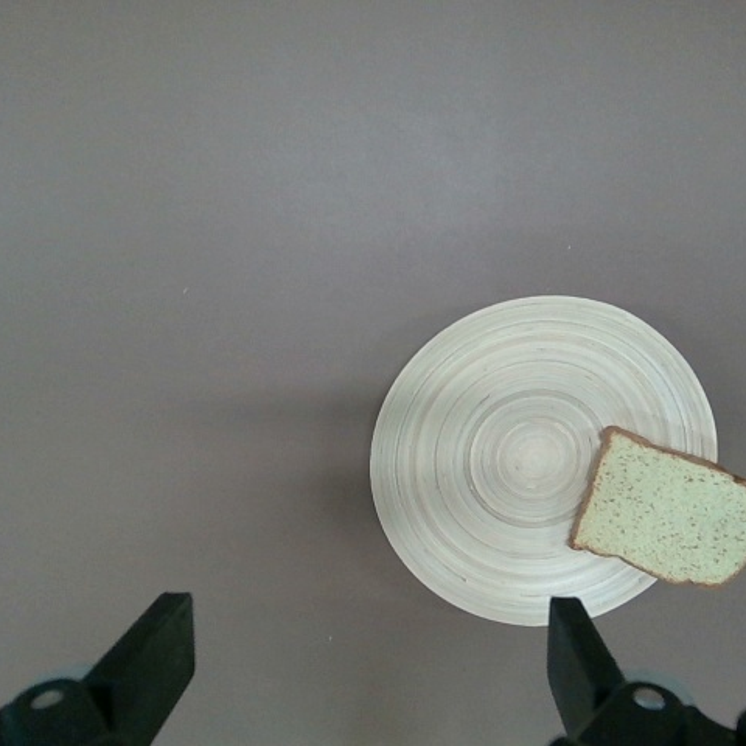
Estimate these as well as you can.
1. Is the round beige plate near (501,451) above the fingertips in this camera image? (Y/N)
Y.
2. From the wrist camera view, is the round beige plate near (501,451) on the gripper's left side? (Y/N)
N.
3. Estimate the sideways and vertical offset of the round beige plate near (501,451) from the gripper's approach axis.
Right by 9.0 cm, down by 3.5 cm.
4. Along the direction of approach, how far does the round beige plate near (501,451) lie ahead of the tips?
37.6 cm.
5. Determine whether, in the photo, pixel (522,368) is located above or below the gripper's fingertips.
Above.
